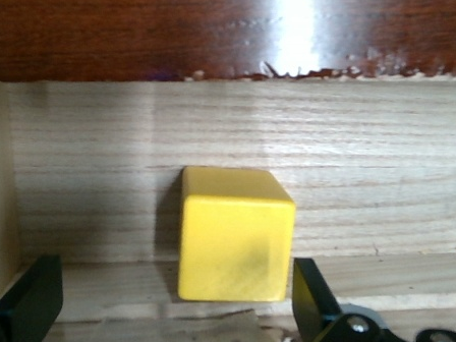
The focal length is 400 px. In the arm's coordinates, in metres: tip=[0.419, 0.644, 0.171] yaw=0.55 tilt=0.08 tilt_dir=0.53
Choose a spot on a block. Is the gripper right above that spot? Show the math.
Block: pixel (237, 232)
Where the gripper would land: (180, 255)
Offset right in the image ≈ 0.026 m
Offset up in the image ≈ 0.010 m
Image right, in the arm's axes = (cos(yaw), sin(yaw)) = (cos(0.55), sin(0.55)) = (0.853, 0.523)
Image up, in the arm's axes = (-sin(yaw), cos(yaw)) = (-0.523, 0.853)
Move = offset right × image right + offset up × image up = 0.026 × (0.853, 0.523) + 0.010 × (-0.523, 0.853) = (0.017, 0.022) m
Goal = tip + move = (0.419, 0.644) + (0.017, 0.022) = (0.436, 0.666) m
Length of the move = √(0.017² + 0.022²) = 0.028 m
Lined up (within 0.02 m)? 0.028 ≥ 0.02, so no
